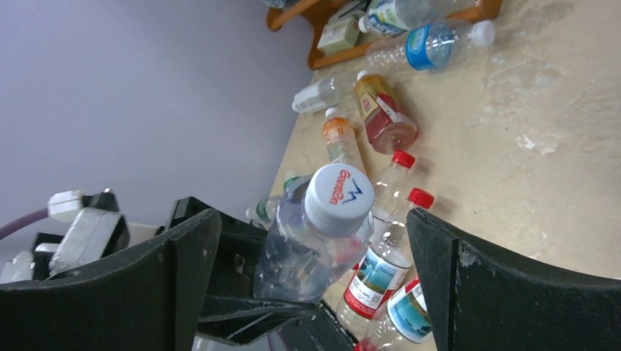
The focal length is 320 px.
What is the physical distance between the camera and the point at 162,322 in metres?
0.093

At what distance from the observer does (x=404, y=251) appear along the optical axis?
0.431 meters

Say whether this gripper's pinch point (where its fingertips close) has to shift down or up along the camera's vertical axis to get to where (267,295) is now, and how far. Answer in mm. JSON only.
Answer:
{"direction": "down", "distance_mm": 72}

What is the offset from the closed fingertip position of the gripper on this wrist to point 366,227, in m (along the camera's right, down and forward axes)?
(0.027, 0.009, 0.012)

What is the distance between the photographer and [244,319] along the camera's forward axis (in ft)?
0.808

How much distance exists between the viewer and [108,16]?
0.641 m

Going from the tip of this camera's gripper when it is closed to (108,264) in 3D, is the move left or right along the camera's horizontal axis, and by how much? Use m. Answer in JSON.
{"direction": "left", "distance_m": 0.054}

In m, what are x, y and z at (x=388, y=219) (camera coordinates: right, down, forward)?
(0.101, 0.055, 0.443)

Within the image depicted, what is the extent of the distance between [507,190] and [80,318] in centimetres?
41.0

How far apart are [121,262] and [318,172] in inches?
3.47

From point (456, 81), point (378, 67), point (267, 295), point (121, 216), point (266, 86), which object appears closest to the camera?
point (121, 216)

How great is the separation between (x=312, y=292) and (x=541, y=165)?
29.7 centimetres

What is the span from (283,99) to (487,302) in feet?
2.740

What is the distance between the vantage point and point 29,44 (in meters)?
0.598

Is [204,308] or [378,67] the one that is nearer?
[204,308]

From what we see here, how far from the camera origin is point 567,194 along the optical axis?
0.318 metres

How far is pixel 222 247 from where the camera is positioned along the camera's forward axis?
0.905ft

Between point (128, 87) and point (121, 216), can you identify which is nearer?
point (121, 216)

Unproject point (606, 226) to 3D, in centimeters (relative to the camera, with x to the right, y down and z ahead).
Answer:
(26.8, 4.3, 28.7)

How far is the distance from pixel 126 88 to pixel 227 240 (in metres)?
0.602

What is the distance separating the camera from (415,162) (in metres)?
0.495

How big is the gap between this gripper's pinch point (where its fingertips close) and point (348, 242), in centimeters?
2.5

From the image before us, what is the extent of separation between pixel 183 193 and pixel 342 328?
1.727ft

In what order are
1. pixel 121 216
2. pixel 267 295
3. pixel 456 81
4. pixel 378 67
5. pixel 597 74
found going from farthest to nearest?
pixel 378 67, pixel 456 81, pixel 597 74, pixel 267 295, pixel 121 216

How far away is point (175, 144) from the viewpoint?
77.3 centimetres

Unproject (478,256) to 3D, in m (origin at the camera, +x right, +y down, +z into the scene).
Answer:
(0.045, 0.021, 0.087)

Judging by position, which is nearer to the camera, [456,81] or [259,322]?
[259,322]
